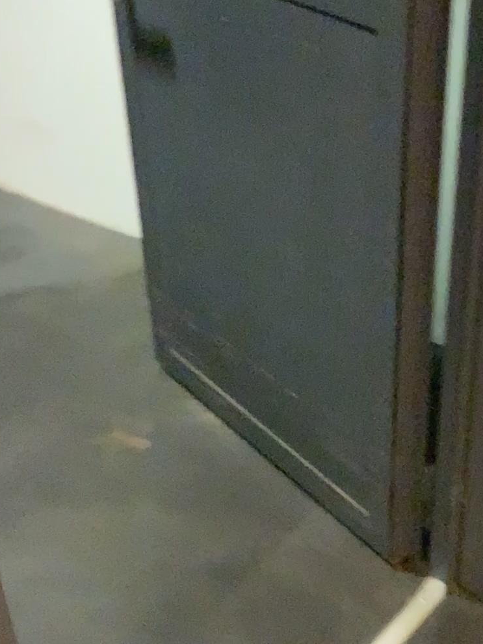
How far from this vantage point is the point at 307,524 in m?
2.00

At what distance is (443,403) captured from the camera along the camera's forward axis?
5.47 ft

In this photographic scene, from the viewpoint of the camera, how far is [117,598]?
1.86m

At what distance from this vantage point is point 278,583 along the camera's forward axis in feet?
6.15

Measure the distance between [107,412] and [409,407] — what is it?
2.88ft

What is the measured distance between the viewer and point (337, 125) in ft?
5.17

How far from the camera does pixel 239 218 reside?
1.92m

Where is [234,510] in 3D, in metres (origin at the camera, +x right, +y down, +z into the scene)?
(-0.01, 0.37, 2.05)

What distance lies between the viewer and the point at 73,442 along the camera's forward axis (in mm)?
2268

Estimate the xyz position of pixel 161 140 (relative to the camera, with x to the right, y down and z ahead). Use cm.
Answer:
(-16, -36, 208)

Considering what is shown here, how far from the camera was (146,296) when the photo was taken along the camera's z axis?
95.0 inches

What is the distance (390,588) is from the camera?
1831 millimetres

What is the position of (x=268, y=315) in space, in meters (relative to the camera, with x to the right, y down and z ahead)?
(0.05, -0.01, 1.96)
